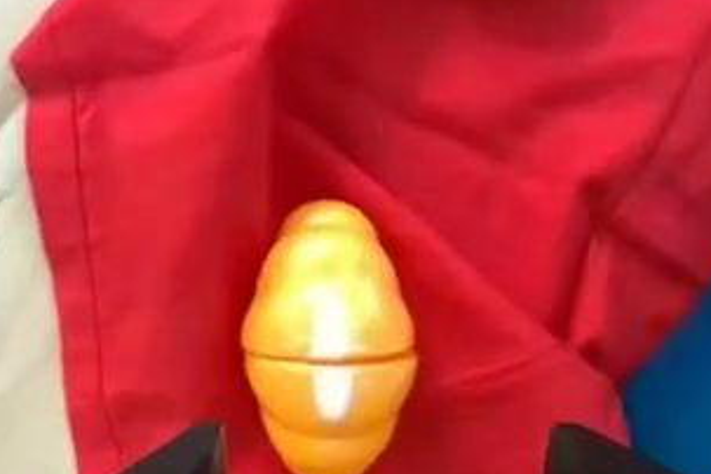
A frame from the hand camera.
the yellow-orange fruit at <329, 332> width (real): 0.042 m
length of the yellow-orange fruit at <329, 332>: 0.064 m
camera depth of the yellow-orange fruit at <329, 332>: 0.178 m
